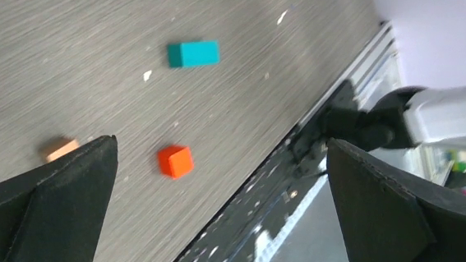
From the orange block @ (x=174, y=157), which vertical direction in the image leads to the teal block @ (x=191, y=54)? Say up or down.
up
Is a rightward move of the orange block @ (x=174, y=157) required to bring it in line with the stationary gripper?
Yes
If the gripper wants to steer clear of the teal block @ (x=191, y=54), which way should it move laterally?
right
